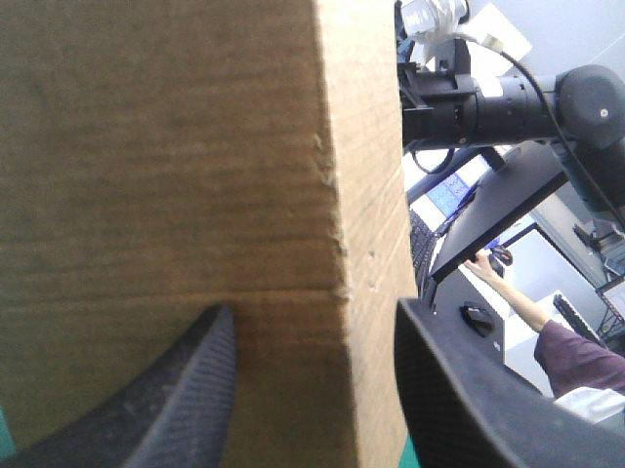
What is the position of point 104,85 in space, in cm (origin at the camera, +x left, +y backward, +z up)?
(4.6, -10.8, 2.8)

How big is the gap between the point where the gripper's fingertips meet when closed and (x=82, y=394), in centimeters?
6.4

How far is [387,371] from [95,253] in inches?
3.50

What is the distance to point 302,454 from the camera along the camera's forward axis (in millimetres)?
121

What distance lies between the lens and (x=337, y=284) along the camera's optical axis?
4.26 inches

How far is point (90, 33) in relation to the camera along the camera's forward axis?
4.19 inches

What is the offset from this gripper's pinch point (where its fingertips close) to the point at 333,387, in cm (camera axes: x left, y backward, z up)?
(-0.4, 0.6, -1.1)

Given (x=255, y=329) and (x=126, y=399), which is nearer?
(x=126, y=399)

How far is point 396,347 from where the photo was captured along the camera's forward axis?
0.115m

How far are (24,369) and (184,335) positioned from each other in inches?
2.43

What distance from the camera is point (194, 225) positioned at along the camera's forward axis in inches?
4.39

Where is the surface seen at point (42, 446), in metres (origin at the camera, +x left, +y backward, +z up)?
(0.035, -0.064, -0.031)

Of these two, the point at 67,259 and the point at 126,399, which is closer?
the point at 126,399

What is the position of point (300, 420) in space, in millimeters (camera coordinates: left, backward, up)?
(2, -118, -52)

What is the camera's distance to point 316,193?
10.4 centimetres

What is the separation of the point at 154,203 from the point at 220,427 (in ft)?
0.169

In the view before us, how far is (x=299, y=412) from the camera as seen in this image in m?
0.118

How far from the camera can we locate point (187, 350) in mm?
92

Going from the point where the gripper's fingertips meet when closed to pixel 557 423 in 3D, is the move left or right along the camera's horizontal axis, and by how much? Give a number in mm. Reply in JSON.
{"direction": "right", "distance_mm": 32}

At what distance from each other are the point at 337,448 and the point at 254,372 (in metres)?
0.027

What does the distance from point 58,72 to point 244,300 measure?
67 mm

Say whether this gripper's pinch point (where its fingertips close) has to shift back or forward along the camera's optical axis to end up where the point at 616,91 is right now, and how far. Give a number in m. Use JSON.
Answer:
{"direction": "forward", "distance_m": 0.309}

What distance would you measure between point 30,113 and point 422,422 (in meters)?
0.110

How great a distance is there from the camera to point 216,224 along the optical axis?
11.1 cm
